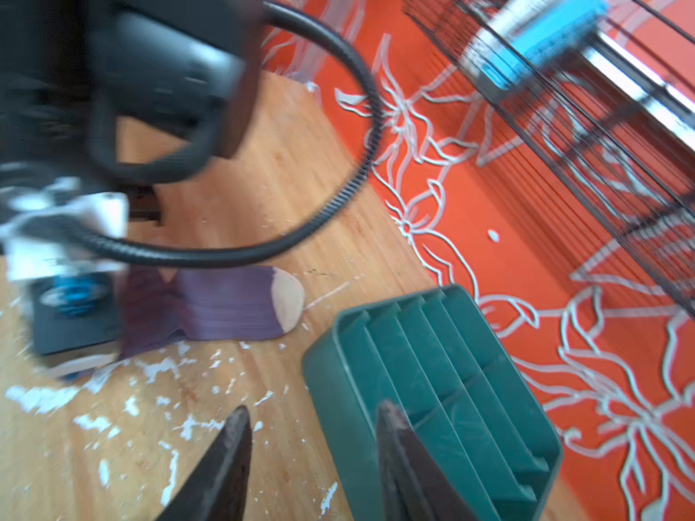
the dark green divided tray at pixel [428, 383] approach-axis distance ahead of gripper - 17 cm
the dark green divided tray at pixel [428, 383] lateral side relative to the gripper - right
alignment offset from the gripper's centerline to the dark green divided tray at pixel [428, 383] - 13 cm right; 19 cm down
